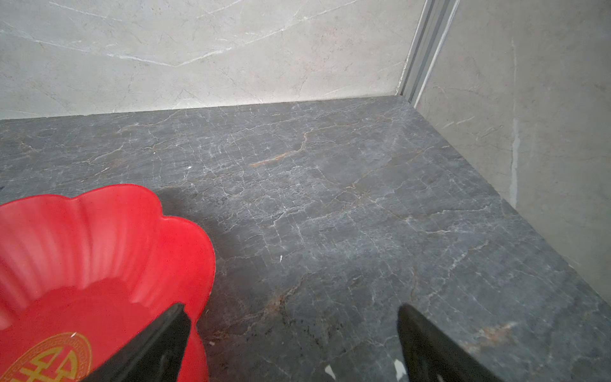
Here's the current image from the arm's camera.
The range from the camera to the spot at (x=288, y=81) is 386 millimeters.
From the lens, the spot at (x=54, y=183) is about 266 millimeters away.
The additional distance from the camera to the spot at (x=350, y=44), beyond the spot at (x=106, y=243), is 184 millimeters.
Of the spot at (x=229, y=72) and the spot at (x=519, y=138), the one in front from the camera's view is the spot at (x=519, y=138).
Relative to the camera, the spot at (x=438, y=217) sits at a depth of 230 millimeters.
In the real scene, the spot at (x=54, y=183) and the spot at (x=350, y=44) are separated by 466 millimeters, point to point.
